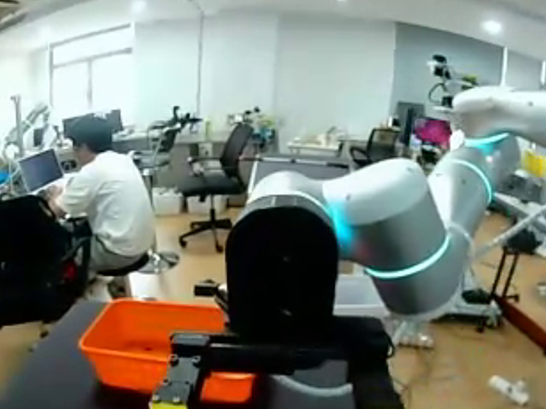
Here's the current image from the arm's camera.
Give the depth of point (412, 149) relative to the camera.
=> 468.9 cm
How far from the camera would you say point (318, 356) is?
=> 21.3 cm
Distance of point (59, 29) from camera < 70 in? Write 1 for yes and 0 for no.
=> 0
